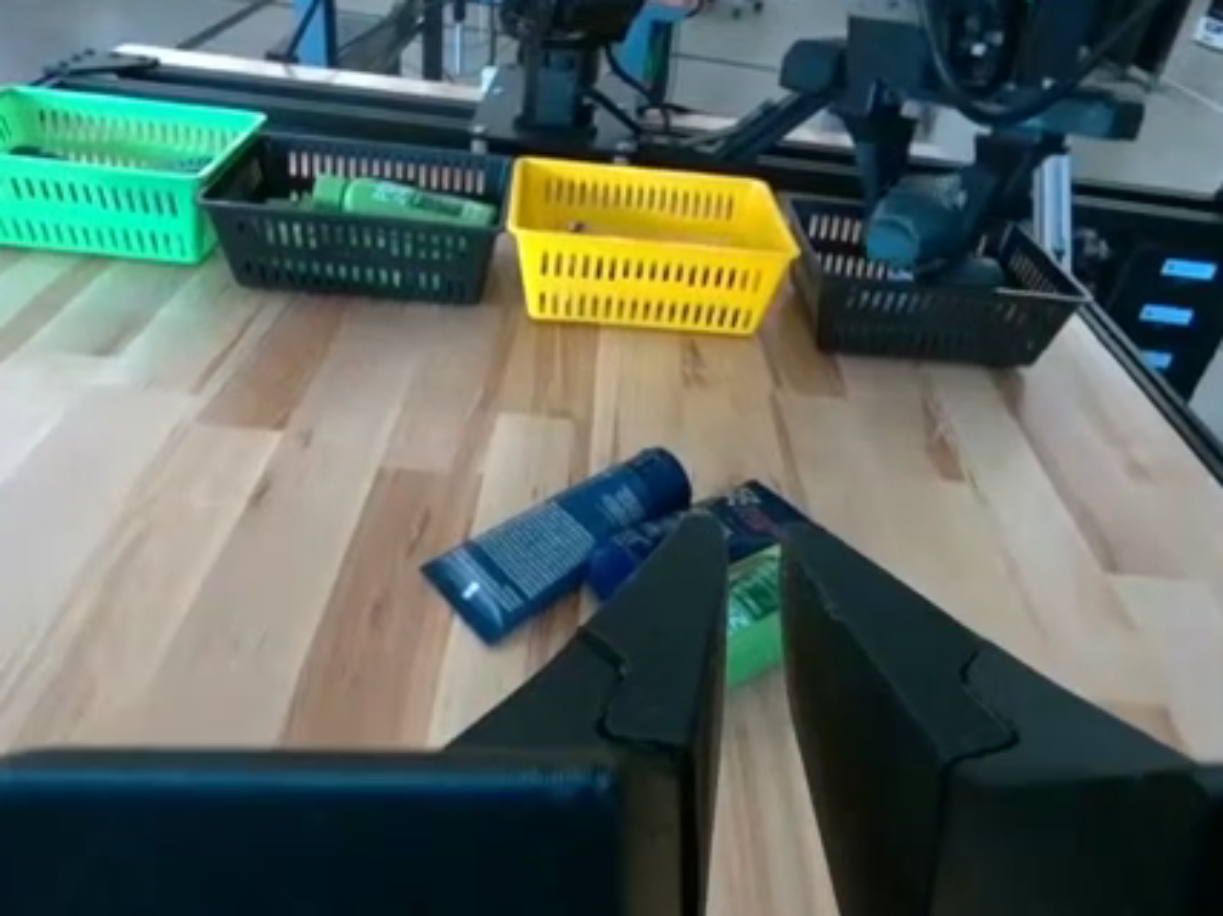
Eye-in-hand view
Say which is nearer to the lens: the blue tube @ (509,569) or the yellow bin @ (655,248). the blue tube
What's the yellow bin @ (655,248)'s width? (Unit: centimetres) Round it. 14 centimetres
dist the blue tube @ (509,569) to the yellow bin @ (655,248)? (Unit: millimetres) 209 millimetres
